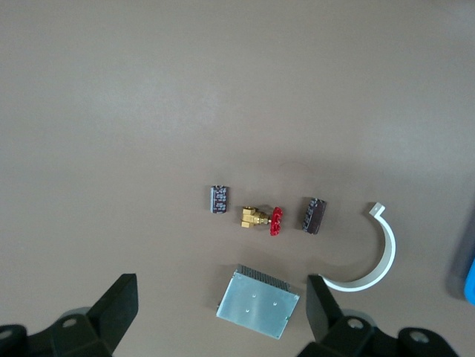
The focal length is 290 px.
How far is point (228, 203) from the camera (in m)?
0.545
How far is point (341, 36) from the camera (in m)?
0.492
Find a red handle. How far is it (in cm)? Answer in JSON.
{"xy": [277, 213], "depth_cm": 50.6}
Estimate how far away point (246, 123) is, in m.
0.520
